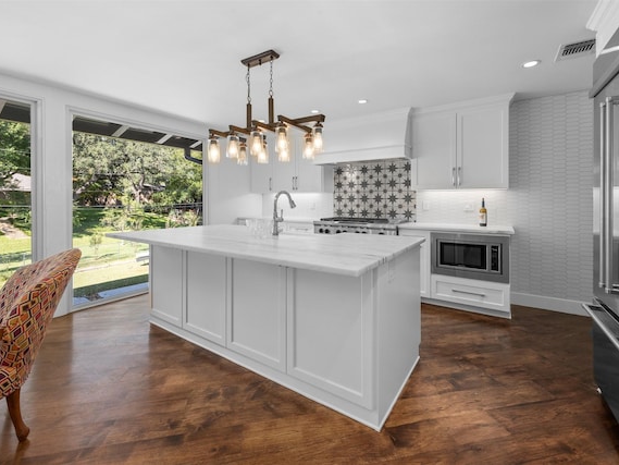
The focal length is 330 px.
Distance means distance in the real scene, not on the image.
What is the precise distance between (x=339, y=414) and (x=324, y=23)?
245 cm

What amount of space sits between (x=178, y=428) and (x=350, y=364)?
98 centimetres

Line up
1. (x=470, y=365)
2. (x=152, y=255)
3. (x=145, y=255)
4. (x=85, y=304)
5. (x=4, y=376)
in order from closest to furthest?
(x=4, y=376)
(x=470, y=365)
(x=152, y=255)
(x=85, y=304)
(x=145, y=255)

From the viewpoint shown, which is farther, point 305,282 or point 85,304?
point 85,304

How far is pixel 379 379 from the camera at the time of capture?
1.77m

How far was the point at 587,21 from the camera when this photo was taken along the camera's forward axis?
2.14 meters

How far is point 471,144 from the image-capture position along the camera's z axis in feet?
12.3

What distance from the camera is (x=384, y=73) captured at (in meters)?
3.02

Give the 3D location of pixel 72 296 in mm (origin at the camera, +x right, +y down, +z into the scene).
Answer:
(-2590, 702, 3683)

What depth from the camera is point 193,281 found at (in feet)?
9.09

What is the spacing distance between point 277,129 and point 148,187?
2.88 meters

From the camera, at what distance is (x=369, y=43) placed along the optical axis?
2457 mm

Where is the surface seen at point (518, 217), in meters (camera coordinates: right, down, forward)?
(2.45, -0.18, 3.86)

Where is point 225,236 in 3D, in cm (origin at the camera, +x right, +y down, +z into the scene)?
(-68, 4, 271)

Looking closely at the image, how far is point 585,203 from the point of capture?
350cm

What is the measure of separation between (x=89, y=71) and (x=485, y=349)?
4177mm

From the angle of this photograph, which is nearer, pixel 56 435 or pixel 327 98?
pixel 56 435

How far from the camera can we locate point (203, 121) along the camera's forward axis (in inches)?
188

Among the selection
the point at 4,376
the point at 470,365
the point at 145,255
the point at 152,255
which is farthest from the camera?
the point at 145,255

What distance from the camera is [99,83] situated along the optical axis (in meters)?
3.28

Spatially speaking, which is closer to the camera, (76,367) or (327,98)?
(76,367)

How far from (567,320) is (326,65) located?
3444 mm

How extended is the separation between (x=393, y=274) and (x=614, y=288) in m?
1.05
